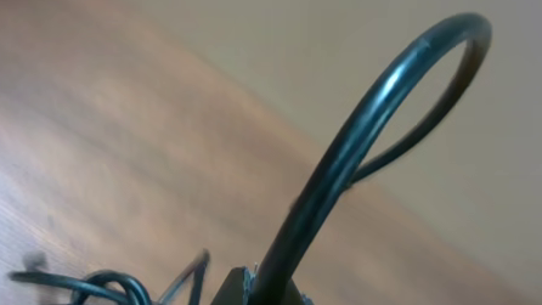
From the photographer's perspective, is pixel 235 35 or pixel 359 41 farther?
pixel 235 35

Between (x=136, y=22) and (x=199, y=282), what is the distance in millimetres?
416

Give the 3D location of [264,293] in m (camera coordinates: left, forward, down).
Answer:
(0.001, 0.080, 0.029)

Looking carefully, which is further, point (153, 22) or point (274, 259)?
point (153, 22)

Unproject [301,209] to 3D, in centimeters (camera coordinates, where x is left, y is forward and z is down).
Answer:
(-0.6, 7.9, 1.1)

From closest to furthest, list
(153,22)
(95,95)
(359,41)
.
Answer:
1. (95,95)
2. (359,41)
3. (153,22)

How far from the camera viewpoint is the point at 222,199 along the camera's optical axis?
1.671 feet

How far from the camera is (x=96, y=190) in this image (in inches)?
16.86

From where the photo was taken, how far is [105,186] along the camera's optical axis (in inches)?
17.16

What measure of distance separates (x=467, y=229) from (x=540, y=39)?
33.8 cm

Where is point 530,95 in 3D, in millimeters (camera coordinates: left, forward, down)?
(-338, 517, -75)

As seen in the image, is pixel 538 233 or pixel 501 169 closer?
pixel 501 169

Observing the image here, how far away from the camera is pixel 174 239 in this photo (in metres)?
0.443

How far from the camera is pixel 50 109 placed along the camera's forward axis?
454 millimetres

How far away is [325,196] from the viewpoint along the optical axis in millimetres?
78

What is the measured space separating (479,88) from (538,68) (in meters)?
0.069

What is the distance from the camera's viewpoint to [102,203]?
1.389 ft

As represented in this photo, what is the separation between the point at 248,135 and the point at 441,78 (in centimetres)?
28.3

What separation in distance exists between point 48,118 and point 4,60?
95mm

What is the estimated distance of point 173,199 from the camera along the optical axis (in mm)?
471

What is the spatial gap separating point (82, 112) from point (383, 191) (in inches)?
19.34

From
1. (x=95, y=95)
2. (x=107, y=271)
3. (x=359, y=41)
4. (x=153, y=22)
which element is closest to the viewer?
(x=107, y=271)

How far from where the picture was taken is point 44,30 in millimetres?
513
